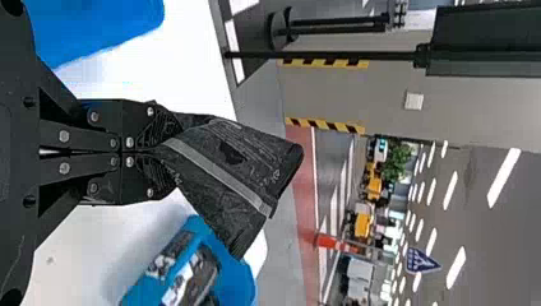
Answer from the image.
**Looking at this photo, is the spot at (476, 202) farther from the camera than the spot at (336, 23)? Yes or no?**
yes

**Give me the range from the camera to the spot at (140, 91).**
I'd say 1.2 ft.

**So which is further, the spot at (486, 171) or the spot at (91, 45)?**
The spot at (486, 171) is more distant.

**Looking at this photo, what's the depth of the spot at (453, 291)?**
It's 15.4 ft away.

